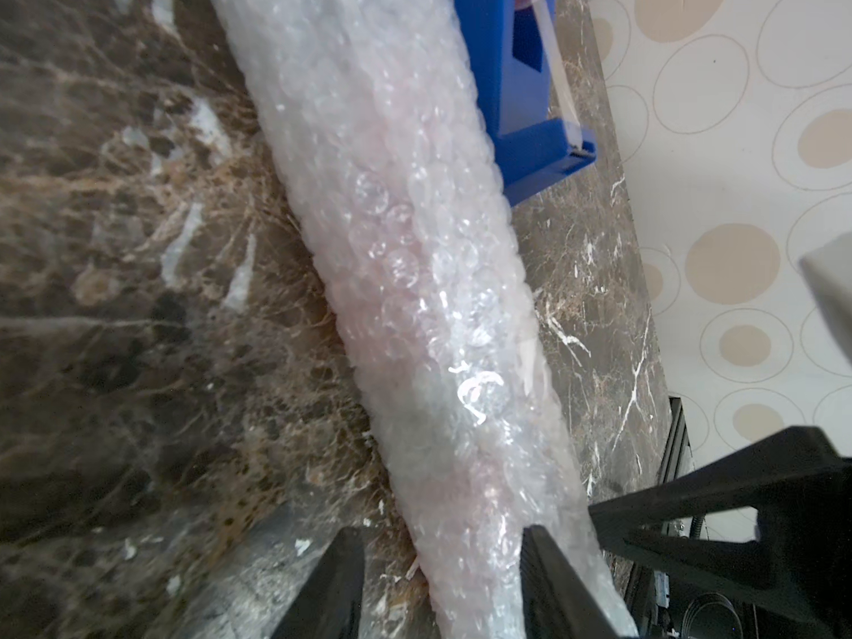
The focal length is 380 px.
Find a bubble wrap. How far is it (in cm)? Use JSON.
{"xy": [355, 68], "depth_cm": 10.2}
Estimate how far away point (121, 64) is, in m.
0.10
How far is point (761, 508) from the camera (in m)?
0.13
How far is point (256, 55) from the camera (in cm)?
10.6
